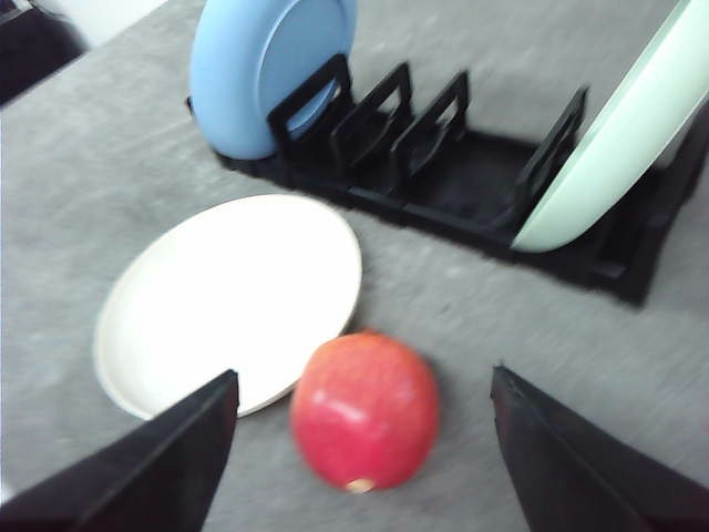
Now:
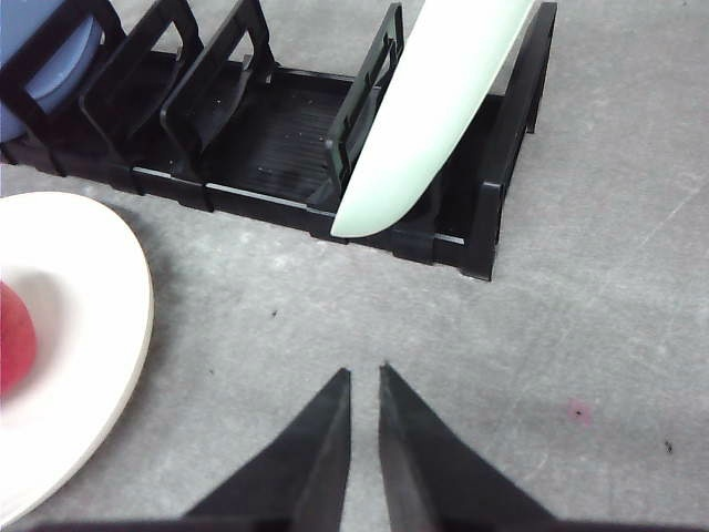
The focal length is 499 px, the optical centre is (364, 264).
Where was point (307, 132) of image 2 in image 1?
[486, 178]
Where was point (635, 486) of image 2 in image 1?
out of view
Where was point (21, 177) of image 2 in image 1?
[261, 187]
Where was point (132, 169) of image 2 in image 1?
[348, 189]
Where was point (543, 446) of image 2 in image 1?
[677, 449]
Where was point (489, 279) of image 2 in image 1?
[640, 310]
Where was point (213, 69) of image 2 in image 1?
[430, 121]
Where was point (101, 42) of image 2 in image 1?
[334, 99]
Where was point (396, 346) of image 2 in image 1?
[548, 350]
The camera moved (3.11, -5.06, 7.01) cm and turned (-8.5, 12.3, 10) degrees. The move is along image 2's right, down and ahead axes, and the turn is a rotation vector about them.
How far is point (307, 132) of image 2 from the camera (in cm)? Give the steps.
Same point in image 1: (486, 178)
Lens distortion: small
Without the rotation = (486, 178) rotated by (8.5, -12.3, -10) degrees = (356, 91)
Shift in x = 356 - 307 = 49 px
Pixels from centre = 356 - 364 = -8 px
Depth = (focal length · move right - pixels from centre · move ahead) / shift = (499 · 3.11 - (-8) · 7.01) / 49 = (1551.89 - (-56.08)) / 49 = 1607.97 / 49 = 32.8 cm
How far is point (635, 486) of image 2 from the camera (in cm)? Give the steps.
Same point in image 1: out of view, so can't triangulate
Depth ≈ 20.9 cm
